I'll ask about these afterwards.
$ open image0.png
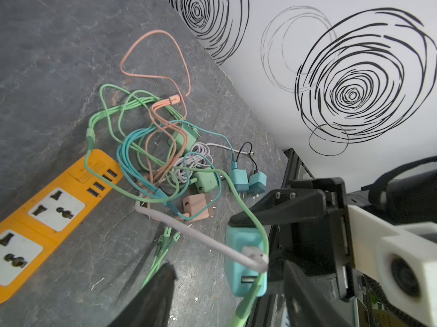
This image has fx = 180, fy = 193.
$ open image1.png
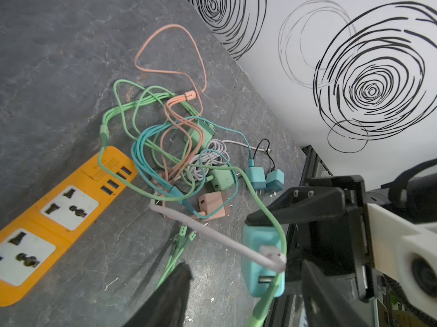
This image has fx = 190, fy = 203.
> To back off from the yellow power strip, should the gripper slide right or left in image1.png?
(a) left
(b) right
(b) right
